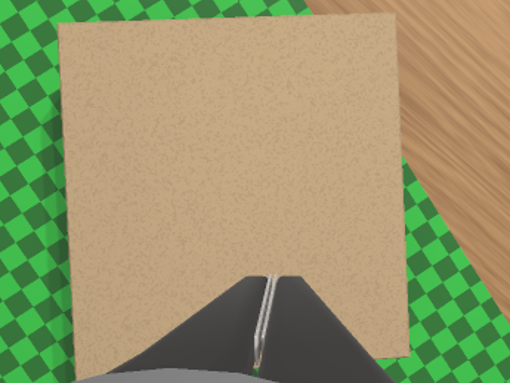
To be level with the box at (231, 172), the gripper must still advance 7 centimeters.
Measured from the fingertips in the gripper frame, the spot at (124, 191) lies 6 centimeters left, 1 centimeter up and 7 centimeters forward.
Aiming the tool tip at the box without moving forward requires 2 centimeters left and 2 centimeters up.
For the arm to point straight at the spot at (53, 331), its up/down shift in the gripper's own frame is 7 centimeters down.
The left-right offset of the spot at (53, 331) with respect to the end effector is 11 centimeters left.
